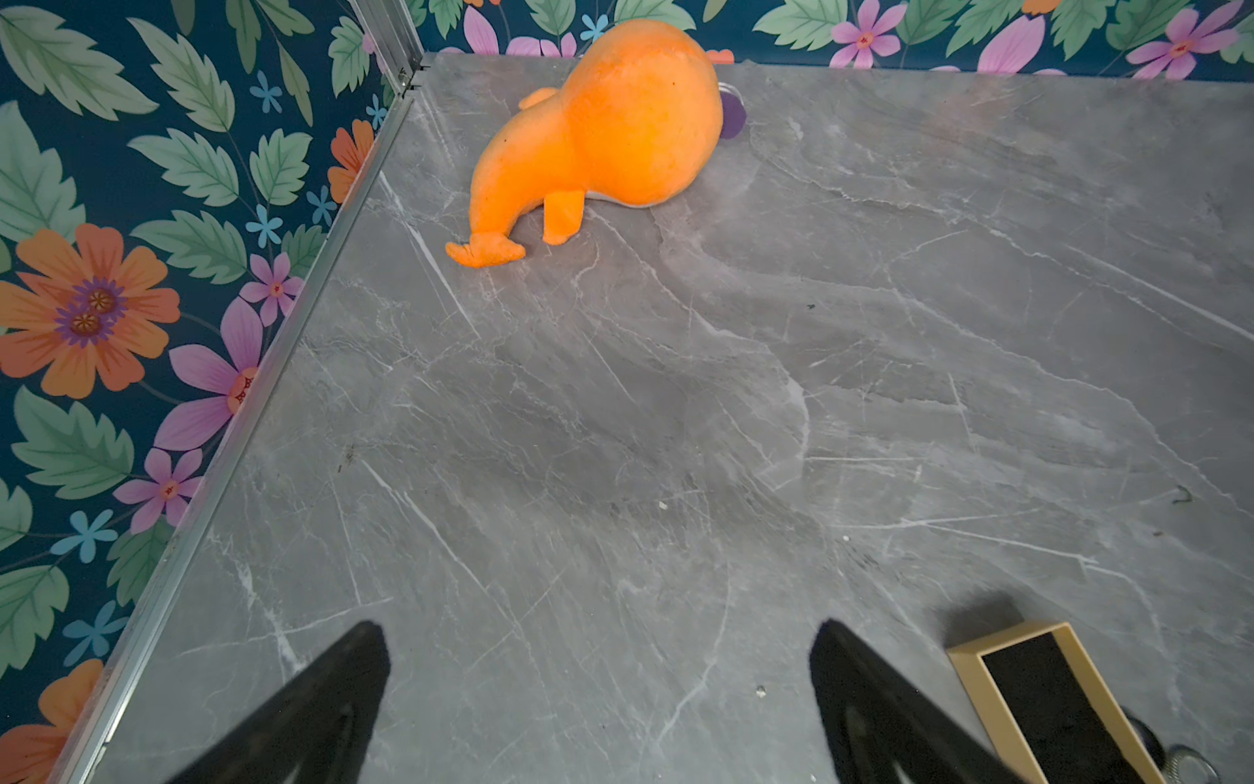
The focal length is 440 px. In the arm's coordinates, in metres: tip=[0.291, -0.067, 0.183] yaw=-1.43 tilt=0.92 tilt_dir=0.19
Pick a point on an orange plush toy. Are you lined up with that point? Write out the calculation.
Orange plush toy: at (616, 137)
Going straight down, the gripper lands at: (626, 627)
Error right in the picture ≈ 0.002 m
Error up in the picture ≈ 0.279 m
Picture right, in the arm's axes = (cos(yaw), sin(yaw)) = (cos(-1.43), sin(-1.43)) = (0.140, -0.990)
Picture up, in the arm's axes = (-sin(yaw), cos(yaw)) = (0.990, 0.140)
Move = error right · picture right + error up · picture up = 0.002 · (0.140, -0.990) + 0.279 · (0.990, 0.140) = (0.276, 0.037) m
New position = tip + move = (0.291, -0.067) + (0.276, 0.037) = (0.567, -0.030) m
Length of the move = √(0.276² + 0.037²) = 0.278 m
Lined up (within 0.02 m)? 0.278 ≥ 0.02, so no
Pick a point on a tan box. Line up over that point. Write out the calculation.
Tan box: at (1008, 739)
Going straight down, the gripper lands at: (626, 627)
Error right in the picture ≈ 0.182 m
Error up in the picture ≈ -0.045 m
Picture right, in the arm's axes = (cos(yaw), sin(yaw)) = (cos(-1.43), sin(-1.43)) = (0.140, -0.990)
Picture up, in the arm's axes = (-sin(yaw), cos(yaw)) = (0.990, 0.140)
Move = error right · picture right + error up · picture up = 0.182 · (0.140, -0.990) + (-0.045) · (0.990, 0.140) = (-0.019, -0.186) m
New position = tip + move = (0.291, -0.067) + (-0.019, -0.186) = (0.272, -0.253) m
Length of the move = √((-0.019)² + (-0.186)²) = 0.187 m
Already lined up (within 0.02 m)? 0.187 ≥ 0.02, so no
